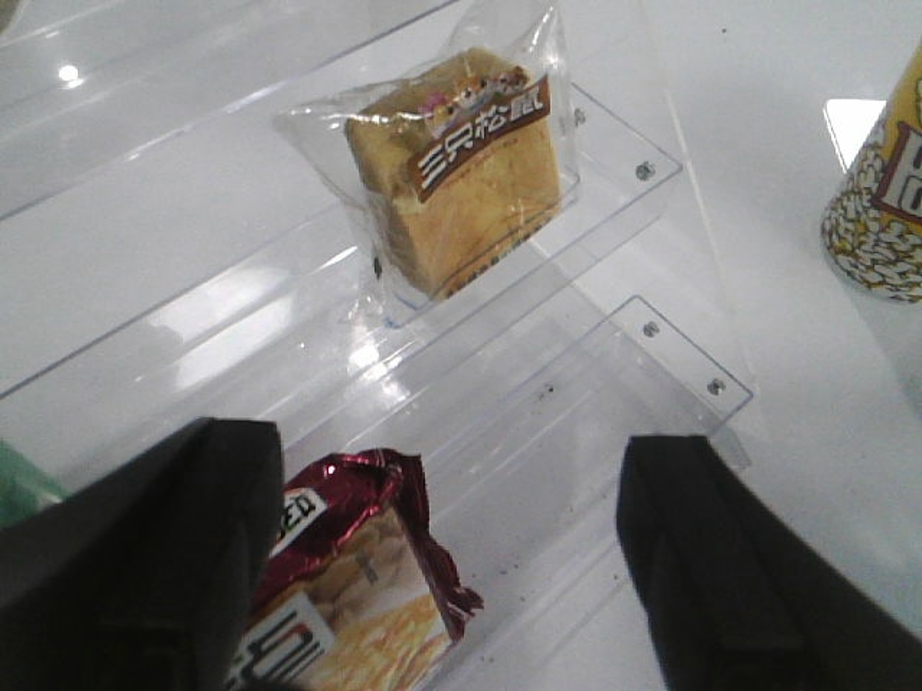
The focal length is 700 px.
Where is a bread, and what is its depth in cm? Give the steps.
Pixel: (453, 151)
Edges: (377, 222), (550, 104)
Apparent size = sqrt((550 - 377)^2 + (222 - 104)^2) = 209 px
Physical size ≈ 7.6 cm
Depth = focal length * physical size / apparent size = 700 * 7.6 / 209 = 25.5 cm
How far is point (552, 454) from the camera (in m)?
0.368
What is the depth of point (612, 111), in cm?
50.9
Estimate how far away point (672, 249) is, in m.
0.443
